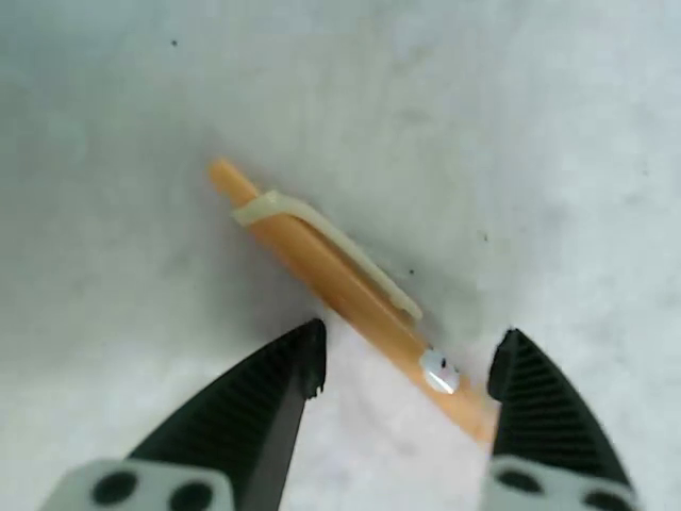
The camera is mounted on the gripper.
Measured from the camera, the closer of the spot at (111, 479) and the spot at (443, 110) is the spot at (111, 479).
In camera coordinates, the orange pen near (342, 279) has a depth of 0.133m.
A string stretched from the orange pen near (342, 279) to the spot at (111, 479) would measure 0.074m.
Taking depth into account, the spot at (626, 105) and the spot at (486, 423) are 0.109m apart.
